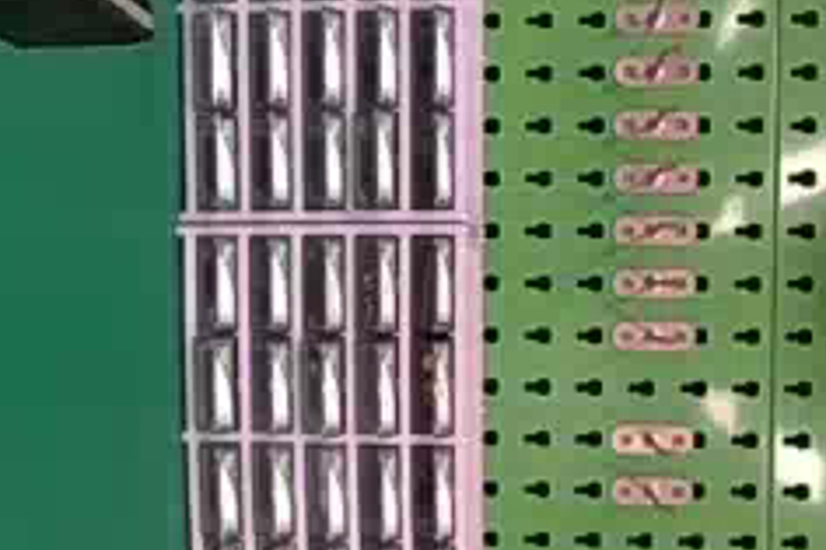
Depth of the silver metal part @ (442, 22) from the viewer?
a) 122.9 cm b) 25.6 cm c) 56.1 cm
c
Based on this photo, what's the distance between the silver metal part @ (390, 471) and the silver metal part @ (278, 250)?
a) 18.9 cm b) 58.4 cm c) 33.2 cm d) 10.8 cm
a
